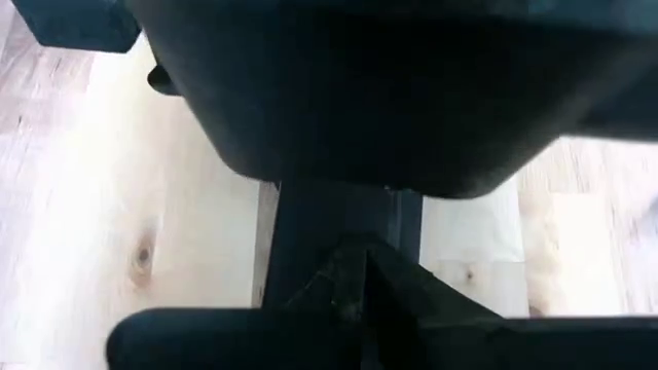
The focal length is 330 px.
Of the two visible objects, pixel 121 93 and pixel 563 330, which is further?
pixel 121 93

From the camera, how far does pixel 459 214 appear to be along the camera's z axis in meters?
0.14

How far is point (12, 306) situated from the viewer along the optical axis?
0.12 metres

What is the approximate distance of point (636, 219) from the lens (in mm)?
145

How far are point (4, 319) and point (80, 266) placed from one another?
2.9 cm

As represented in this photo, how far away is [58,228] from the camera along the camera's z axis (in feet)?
0.42

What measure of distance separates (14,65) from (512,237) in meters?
0.22

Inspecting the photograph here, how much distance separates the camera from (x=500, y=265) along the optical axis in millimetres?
138

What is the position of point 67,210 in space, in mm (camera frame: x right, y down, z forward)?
(-103, 9, 129)

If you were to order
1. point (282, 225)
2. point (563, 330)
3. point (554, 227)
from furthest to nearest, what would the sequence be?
point (554, 227), point (282, 225), point (563, 330)

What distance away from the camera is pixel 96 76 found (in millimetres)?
139

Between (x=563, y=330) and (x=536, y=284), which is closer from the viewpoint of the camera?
(x=563, y=330)

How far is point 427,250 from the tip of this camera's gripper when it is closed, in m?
0.04

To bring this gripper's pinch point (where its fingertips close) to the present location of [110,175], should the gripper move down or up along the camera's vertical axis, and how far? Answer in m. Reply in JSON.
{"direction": "up", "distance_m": 0.023}

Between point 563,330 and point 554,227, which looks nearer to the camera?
point 563,330

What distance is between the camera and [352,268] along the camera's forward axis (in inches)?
3.05

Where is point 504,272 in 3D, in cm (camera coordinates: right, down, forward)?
(7.2, 3.6, 13.8)

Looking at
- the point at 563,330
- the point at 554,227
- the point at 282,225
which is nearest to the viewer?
the point at 563,330

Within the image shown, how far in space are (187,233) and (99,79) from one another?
76 mm

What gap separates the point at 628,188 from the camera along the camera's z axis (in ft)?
0.48

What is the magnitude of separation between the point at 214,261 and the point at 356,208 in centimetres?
5.9

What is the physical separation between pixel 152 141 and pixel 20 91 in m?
0.06

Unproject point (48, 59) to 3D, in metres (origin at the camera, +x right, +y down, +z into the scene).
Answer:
(-0.119, -0.054, 0.139)

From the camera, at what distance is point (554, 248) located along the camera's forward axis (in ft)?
0.46

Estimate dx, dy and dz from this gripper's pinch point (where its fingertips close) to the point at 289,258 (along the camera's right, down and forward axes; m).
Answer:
(-0.025, 0.006, 0.006)

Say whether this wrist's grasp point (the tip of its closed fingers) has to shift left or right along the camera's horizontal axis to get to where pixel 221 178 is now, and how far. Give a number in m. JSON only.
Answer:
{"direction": "left", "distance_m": 0.055}

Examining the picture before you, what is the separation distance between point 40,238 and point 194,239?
0.06 metres
